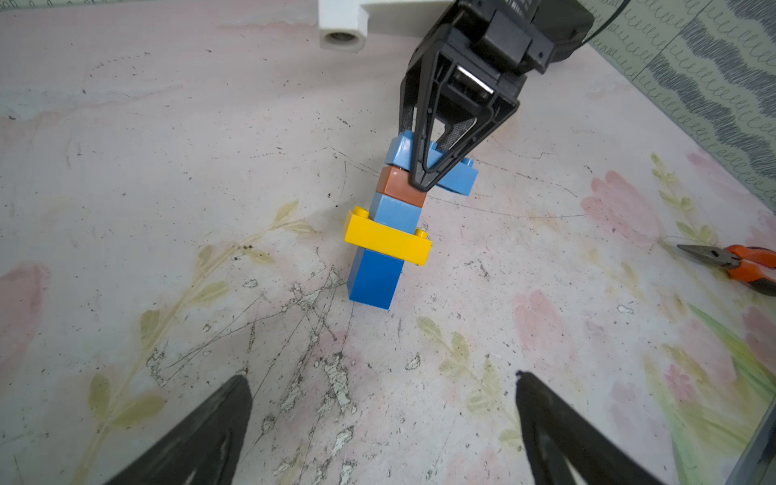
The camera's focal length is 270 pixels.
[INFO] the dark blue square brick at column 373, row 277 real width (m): 0.04
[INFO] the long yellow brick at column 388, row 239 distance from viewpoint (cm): 20
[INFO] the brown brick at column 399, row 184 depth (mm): 191
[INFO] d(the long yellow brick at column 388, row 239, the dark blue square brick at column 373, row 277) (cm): 3
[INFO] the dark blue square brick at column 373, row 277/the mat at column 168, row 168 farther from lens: mat
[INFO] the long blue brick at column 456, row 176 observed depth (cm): 20
